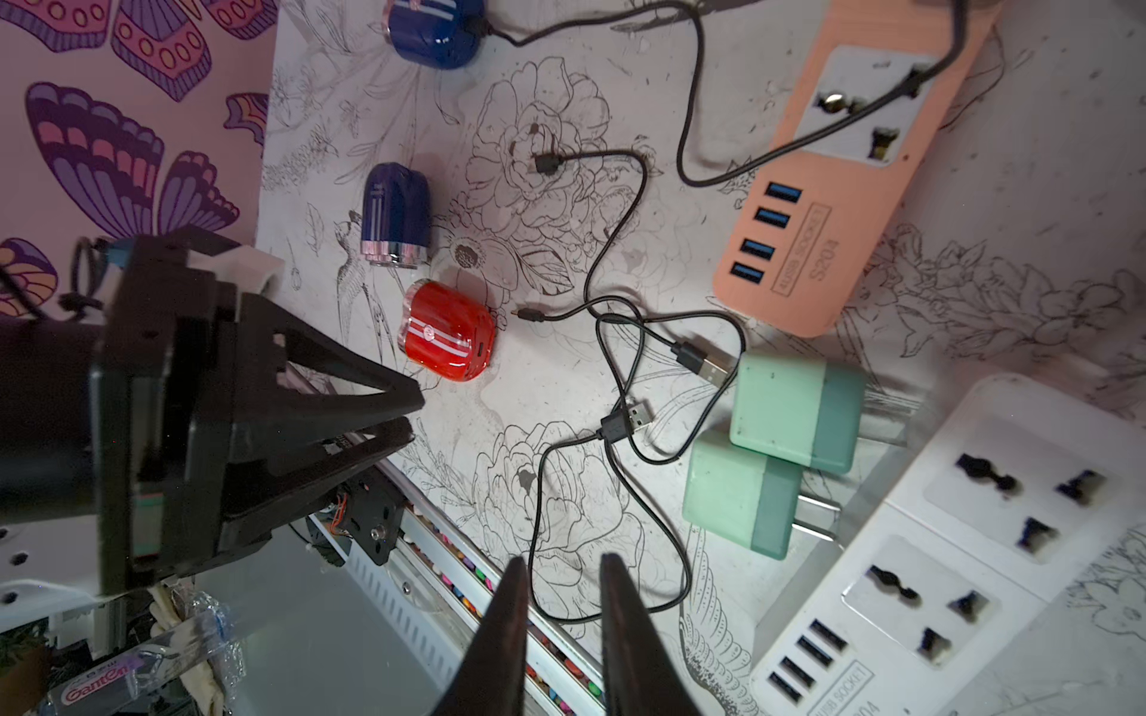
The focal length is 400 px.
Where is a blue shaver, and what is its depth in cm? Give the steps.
Position in the image: (396, 197)
Endpoints: (362, 213), (429, 217)
Apparent size = √((429 − 362)² + (217 − 213)²) = 67 px
True size ≈ 4.8 cm
Depth = focal length × true size / apparent size = 400 × 4.8 / 67 = 28.7 cm
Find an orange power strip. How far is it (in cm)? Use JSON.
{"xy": [825, 195], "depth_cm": 15.2}
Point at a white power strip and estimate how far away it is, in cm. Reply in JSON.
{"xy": [969, 535], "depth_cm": 13.8}
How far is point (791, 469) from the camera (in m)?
0.17
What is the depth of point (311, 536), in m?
0.43
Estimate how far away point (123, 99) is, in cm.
41.0
